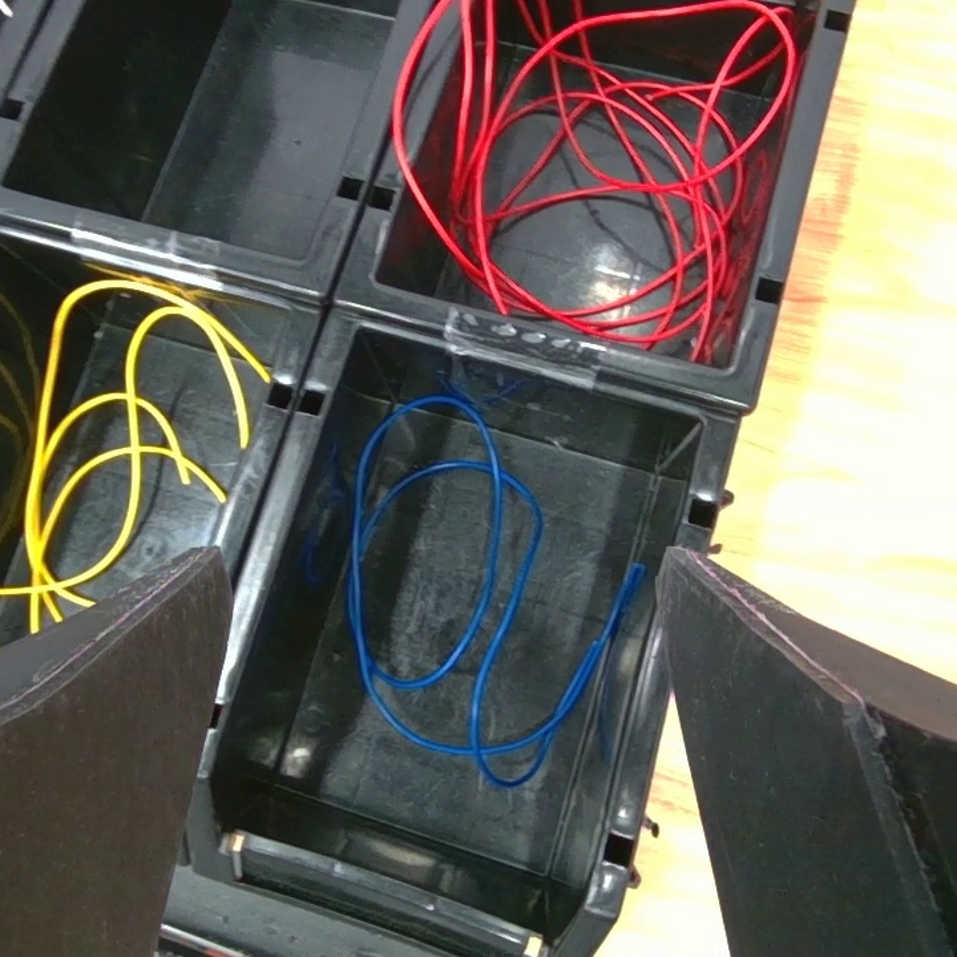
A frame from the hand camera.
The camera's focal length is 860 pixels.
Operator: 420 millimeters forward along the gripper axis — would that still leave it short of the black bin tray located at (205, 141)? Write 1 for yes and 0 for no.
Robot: 0
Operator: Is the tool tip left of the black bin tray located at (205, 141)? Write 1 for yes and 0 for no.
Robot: 0
